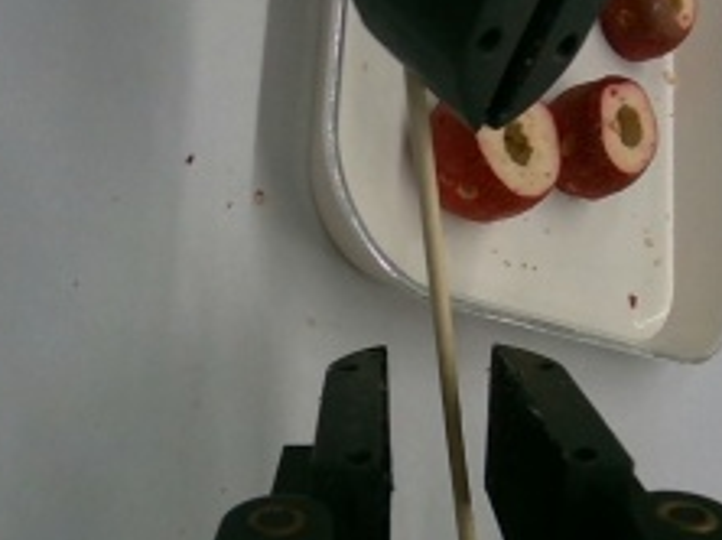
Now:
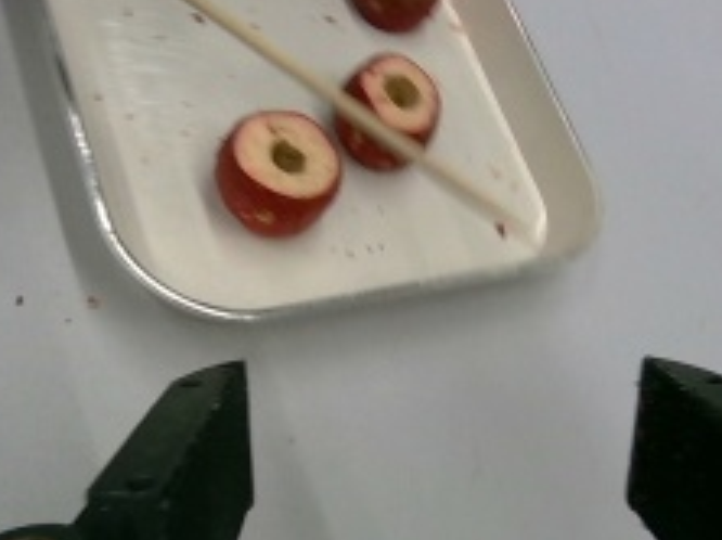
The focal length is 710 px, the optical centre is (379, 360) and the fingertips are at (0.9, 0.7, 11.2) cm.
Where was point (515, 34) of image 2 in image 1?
out of view
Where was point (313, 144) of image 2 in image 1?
[544, 142]
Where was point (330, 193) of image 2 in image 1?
[537, 198]
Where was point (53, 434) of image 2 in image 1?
[172, 323]
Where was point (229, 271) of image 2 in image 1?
[399, 224]
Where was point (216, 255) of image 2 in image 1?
[394, 202]
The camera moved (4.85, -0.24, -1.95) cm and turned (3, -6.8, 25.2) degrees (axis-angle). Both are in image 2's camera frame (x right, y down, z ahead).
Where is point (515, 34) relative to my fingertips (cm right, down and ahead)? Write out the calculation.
Same point in image 1: out of view, so can't triangulate
Estimated depth ≈ 23.6 cm
Right of the camera = (x - centre x) * depth / focal length = (515 - 379) * 23.6 / 710 = 4.5 cm
Down from the camera = (y - centre y) * depth / focal length = (34 - 360) * 23.6 / 710 = -10.8 cm
Offset = (right, down, depth) - fingertips = (4.5, -10.8, 23.6) - (0.9, 0.7, 11.2) = (3.6, -11.5, 12.4) cm
Would closing now pinch that exact spot? no
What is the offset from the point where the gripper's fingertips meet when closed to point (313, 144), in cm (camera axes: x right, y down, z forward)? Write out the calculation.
Same point in image 1: (544, 142)
Lens distortion: small
Without the rotation = (544, 142) rotated by (-3, 6.8, -25.2) degrees = (526, 108)
Parallax in x = 526 - 313 = 213 px
Pixels from centre = 526 - 379 = 147 px
Depth = (focal length * move right - pixels from centre * move ahead) / parallax = (710 * 4.85 - 147 * (-1.95)) / 213 = (3443.5 - (-286.65)) / 213 = 3730.15 / 213 = 17.5 cm
Right of the camera = (x - centre x) * depth / focal length = (313 - 379) * 17.5 / 710 = -1.6 cm
Down from the camera = (y - centre y) * depth / focal length = (144 - 360) * 17.5 / 710 = -5.3 cm
Offset = (right, down, depth) - fingertips = (-1.6, -5.3, 17.5) - (0.9, 0.7, 11.2) = (-2.5, -6.0, 6.3) cm
Would closing now pinch that exact spot? no
